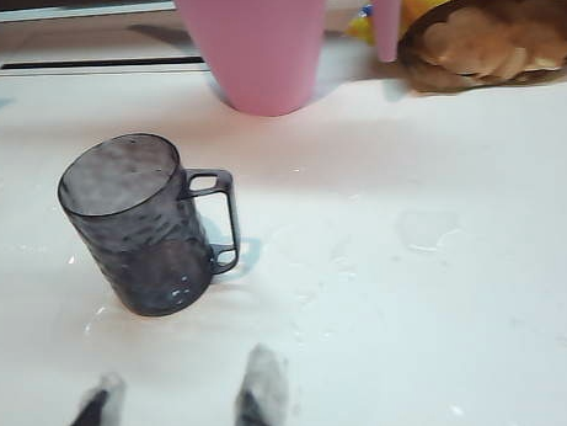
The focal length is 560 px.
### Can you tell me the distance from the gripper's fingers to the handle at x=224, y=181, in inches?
9.6 inches away.

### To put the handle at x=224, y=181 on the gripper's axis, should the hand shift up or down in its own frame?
Move the gripper down.

